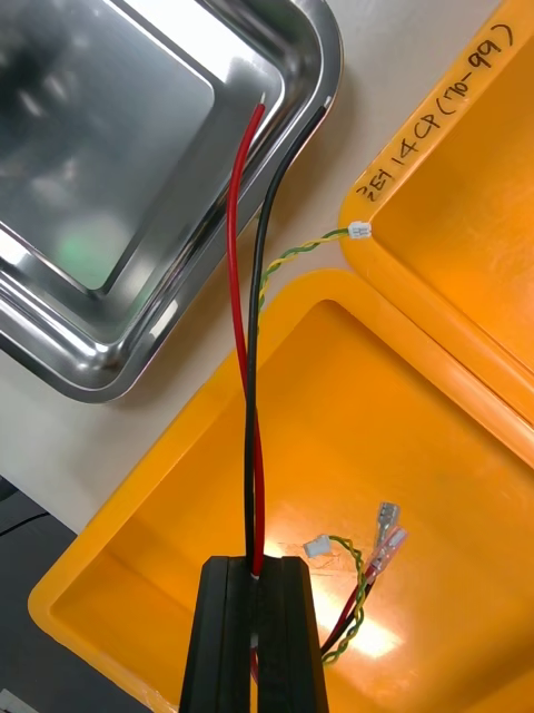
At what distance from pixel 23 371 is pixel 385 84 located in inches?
11.57

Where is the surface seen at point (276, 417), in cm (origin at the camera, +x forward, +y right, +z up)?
(29.3, 1.3, -4.0)

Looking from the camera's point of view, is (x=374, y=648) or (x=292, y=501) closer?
(x=292, y=501)

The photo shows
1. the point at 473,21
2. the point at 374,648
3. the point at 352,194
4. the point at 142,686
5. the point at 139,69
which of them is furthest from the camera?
the point at 374,648

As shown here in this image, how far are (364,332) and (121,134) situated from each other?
0.185 m

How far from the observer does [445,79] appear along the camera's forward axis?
0.554 feet

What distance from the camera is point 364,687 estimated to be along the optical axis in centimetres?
35.0

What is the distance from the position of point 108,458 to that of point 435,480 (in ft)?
0.757

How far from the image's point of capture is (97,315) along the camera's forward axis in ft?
0.952

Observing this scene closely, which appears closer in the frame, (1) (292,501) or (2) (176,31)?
(2) (176,31)

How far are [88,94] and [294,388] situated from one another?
0.700 ft

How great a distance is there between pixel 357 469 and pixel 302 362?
0.274 feet

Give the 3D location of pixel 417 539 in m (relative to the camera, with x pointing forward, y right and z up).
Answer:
(0.304, 0.112, -0.128)

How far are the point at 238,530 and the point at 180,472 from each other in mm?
61

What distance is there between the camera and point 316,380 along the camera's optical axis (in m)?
0.281

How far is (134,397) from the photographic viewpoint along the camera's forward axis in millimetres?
305

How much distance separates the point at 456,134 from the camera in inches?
9.12

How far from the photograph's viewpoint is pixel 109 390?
27.3 cm

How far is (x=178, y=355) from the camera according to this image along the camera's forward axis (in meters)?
0.292

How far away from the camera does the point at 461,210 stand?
0.242 m

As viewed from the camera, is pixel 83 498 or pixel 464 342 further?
pixel 83 498

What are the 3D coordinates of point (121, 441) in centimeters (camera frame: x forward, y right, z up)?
(31.8, -9.8, -6.2)

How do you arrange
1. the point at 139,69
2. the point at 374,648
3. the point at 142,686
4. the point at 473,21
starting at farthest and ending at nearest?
the point at 374,648 → the point at 142,686 → the point at 139,69 → the point at 473,21
